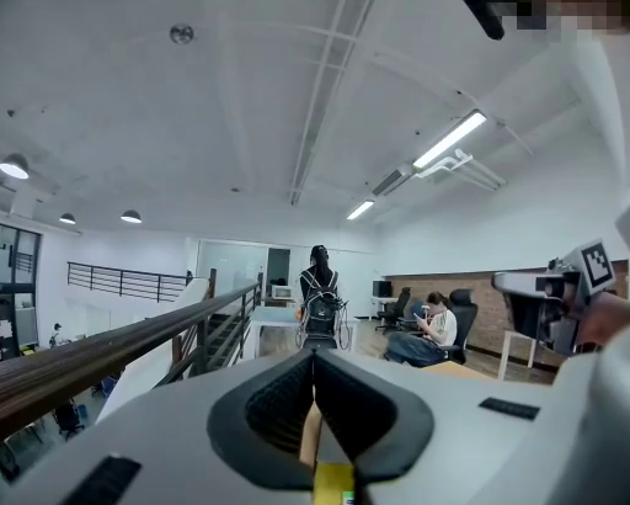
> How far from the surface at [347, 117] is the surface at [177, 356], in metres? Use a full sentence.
The distance of the surface at [177, 356] from the surface at [347, 117] is about 4.68 meters.
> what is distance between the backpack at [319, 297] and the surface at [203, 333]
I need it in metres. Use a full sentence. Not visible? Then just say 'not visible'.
Taking depth into account, the backpack at [319, 297] and the surface at [203, 333] are 0.94 meters apart.
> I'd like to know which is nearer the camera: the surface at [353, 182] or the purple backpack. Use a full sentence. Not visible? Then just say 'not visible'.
not visible
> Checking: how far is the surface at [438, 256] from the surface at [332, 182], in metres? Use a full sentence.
The direct distance between the surface at [438, 256] and the surface at [332, 182] works out to 2.83 meters.
